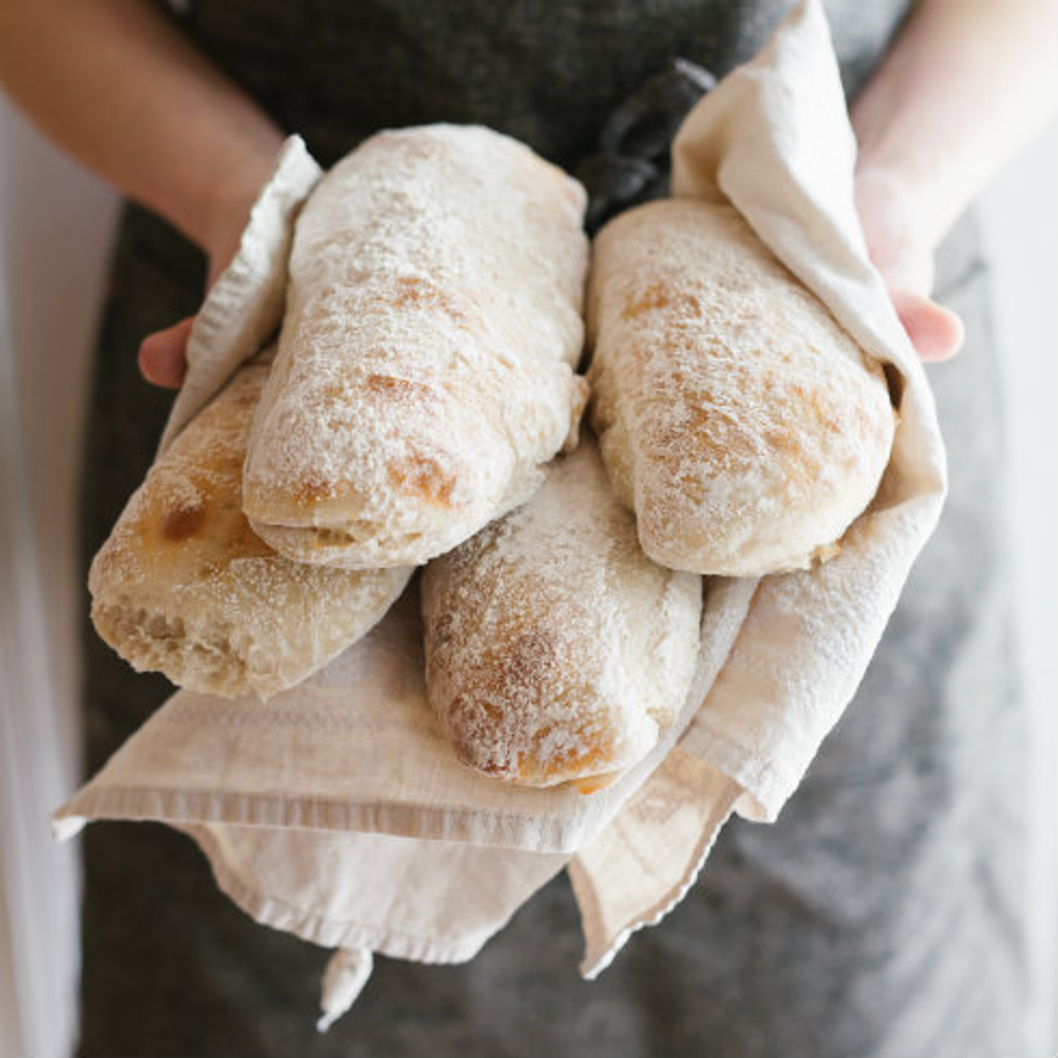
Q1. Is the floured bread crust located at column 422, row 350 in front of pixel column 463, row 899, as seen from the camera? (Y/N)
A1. Y.

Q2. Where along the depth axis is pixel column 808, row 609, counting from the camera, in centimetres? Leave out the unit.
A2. 60.3

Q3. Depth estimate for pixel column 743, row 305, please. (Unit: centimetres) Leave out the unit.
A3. 60.6

